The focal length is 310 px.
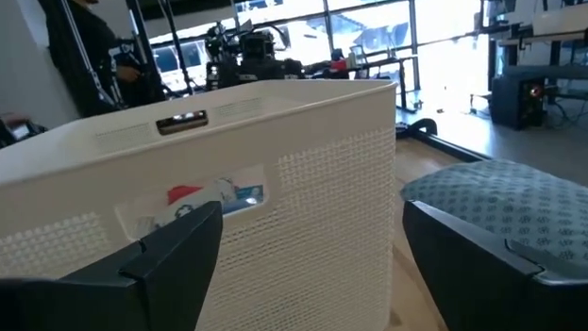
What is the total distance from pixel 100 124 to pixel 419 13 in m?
4.235

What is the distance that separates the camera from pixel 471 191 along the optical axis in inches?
16.59

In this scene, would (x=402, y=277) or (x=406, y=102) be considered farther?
(x=406, y=102)

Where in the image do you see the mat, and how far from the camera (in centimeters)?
[511, 209], 37.1 centimeters

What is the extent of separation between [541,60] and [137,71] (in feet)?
12.074

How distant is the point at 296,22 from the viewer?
371.9cm

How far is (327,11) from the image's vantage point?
370.9 centimetres

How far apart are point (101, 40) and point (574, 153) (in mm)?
3485

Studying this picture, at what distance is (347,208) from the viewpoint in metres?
0.210

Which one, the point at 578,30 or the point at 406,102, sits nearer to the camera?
the point at 578,30

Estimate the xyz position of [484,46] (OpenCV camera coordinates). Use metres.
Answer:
(2.222, -1.384, 3.551)

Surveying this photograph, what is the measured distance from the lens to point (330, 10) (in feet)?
12.188

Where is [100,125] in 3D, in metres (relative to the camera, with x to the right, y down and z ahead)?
(-0.203, -0.042, 0.320)

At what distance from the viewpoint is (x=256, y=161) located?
170 mm

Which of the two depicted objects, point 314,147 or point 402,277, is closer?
point 314,147

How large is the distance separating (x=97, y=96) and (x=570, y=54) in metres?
3.801

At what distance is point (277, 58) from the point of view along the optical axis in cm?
60.5

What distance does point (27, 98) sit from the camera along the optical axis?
2.411 metres
